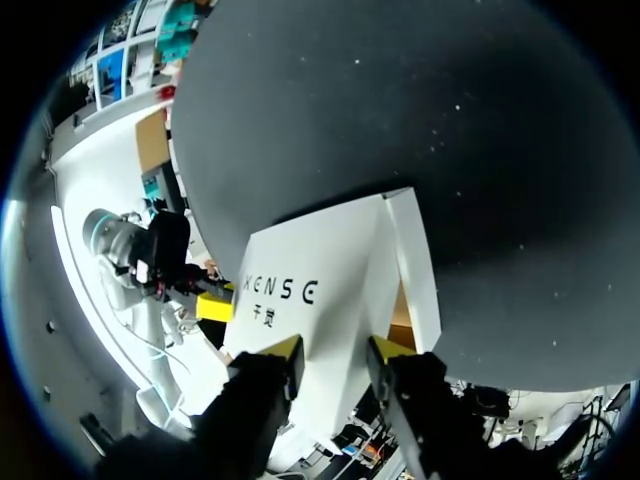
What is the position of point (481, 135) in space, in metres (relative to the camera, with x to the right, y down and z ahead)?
(0.088, -0.073, 0.087)

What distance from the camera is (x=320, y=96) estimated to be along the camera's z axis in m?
0.139

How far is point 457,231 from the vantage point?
129 mm

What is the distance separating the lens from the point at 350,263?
12.5cm

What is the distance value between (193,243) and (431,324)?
9.347 feet

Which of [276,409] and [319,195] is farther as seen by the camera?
[319,195]

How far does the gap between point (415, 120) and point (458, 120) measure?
0.029 m

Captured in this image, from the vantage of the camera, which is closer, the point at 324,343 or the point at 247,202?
the point at 324,343

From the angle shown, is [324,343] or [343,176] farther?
[343,176]

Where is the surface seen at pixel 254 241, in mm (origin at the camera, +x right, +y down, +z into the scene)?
(-94, -17, 232)

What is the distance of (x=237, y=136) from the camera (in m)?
0.236

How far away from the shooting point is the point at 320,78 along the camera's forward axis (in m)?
0.128

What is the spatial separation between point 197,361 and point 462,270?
11.484 ft

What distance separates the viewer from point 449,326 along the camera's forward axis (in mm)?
170

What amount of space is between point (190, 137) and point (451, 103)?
0.536m

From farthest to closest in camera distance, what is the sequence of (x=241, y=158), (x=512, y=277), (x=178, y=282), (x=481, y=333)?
(x=241, y=158) > (x=178, y=282) > (x=481, y=333) > (x=512, y=277)

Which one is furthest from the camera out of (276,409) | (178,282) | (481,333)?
(178,282)

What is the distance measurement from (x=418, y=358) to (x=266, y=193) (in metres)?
0.251

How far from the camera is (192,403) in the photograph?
2012 mm

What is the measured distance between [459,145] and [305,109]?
0.439 feet

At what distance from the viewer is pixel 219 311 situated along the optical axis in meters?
0.190

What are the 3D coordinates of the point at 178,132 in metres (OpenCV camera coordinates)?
(-0.466, -0.370, 0.410)

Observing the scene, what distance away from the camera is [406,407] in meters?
0.052
